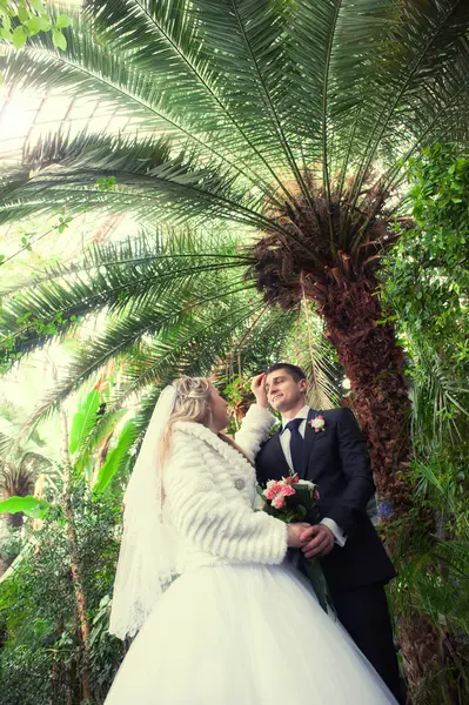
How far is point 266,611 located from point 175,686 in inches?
17.9

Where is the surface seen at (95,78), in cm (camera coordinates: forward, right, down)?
(562, -123, -244)

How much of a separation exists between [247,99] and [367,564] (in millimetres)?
3623

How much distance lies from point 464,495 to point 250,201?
3.36 meters

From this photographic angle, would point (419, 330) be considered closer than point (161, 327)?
Yes

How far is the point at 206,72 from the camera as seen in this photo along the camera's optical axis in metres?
5.22

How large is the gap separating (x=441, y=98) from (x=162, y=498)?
3.99 metres

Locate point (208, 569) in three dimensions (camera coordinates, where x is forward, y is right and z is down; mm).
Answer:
(2828, -115, 968)

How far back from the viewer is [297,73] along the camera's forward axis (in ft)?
16.3

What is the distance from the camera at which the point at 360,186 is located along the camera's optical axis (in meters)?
5.62

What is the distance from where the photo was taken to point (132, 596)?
304 cm

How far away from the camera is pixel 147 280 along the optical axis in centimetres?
655

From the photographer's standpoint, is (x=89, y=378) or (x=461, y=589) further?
(x=89, y=378)

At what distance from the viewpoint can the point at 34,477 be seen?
15.5 metres

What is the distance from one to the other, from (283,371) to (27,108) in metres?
7.40

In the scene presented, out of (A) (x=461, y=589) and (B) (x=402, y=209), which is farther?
(B) (x=402, y=209)

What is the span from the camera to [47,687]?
6.76 meters

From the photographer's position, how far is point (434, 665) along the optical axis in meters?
4.59

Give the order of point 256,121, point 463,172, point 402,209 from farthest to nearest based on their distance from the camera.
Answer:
point 402,209 > point 256,121 > point 463,172

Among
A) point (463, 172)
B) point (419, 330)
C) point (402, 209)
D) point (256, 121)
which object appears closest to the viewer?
point (463, 172)

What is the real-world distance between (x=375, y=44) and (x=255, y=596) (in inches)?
157

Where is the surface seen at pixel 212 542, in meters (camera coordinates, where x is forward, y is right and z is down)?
(2.82, -0.10, 0.85)

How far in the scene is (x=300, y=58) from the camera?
4.80m
